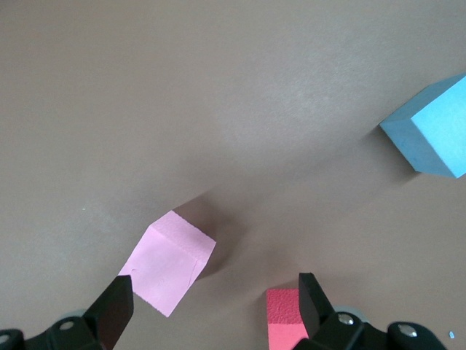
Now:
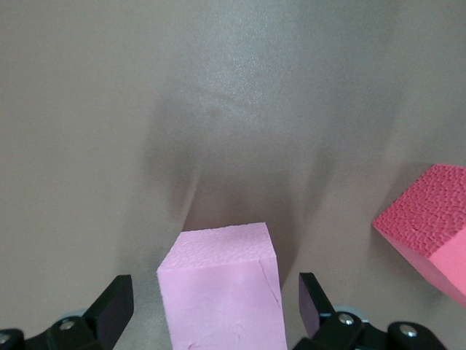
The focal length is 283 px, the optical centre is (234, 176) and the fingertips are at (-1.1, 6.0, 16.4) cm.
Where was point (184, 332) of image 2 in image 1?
[136, 261]
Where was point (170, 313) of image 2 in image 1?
[138, 248]
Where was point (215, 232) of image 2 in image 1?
[188, 226]
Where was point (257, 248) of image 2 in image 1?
[200, 253]
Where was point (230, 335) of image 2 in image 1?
[155, 280]
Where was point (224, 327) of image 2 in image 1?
[155, 275]
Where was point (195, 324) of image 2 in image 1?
[145, 262]
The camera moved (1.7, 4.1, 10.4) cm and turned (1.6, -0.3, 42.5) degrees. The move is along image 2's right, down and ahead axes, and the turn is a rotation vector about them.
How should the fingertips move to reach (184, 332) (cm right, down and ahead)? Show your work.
Same point in image 1: (136, 261)
Lens distortion: small
Corrected for the turn = (136, 261) rotated by (-1.6, 0.3, -42.5) degrees = (223, 313)
Disparity in x = 223 - 184 = 39 px
Pixels from centre = 223 - 234 = -11 px
Depth = (focal length · move right - pixels from centre · move ahead) / disparity = (283 · 1.7 - (-11) · 10.4) / 39 = (481.1 - (-114.4)) / 39 = 595.5 / 39 = 15.3 cm
Right of the camera = (x - centre x) · depth / focal length = (184 - 234) · 15.3 / 283 = -2.7 cm
Down from the camera = (y - centre y) · depth / focal length = (332 - 176) · 15.3 / 283 = 8.4 cm
Offset = (right, down, depth) - fingertips = (-2.7, 8.4, 15.3) - (-1.1, 6.0, 16.4) = (-1.6, 2.4, -1.1) cm
Would the fingertips close on that exact spot? no
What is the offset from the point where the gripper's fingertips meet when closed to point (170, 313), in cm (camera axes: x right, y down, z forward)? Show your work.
Same point in image 1: (138, 248)
Lens distortion: small
Corrected for the turn = (138, 248) rotated by (-1.6, 0.3, -42.5) degrees = (216, 302)
Disparity in x = 216 - 170 = 46 px
Pixels from centre = 216 - 234 = -18 px
Depth = (focal length · move right - pixels from centre · move ahead) / disparity = (283 · 1.7 - (-18) · 10.4) / 46 = (481.1 - (-187.2)) / 46 = 668.3 / 46 = 14.5 cm
Right of the camera = (x - centre x) · depth / focal length = (170 - 234) · 14.5 / 283 = -3.3 cm
Down from the camera = (y - centre y) · depth / focal length = (313 - 176) · 14.5 / 283 = 7.0 cm
Offset = (right, down, depth) - fingertips = (-3.3, 7.0, 14.5) - (-1.1, 6.0, 16.4) = (-2.2, 1.0, -1.9) cm
Would the fingertips close on that exact spot? maybe
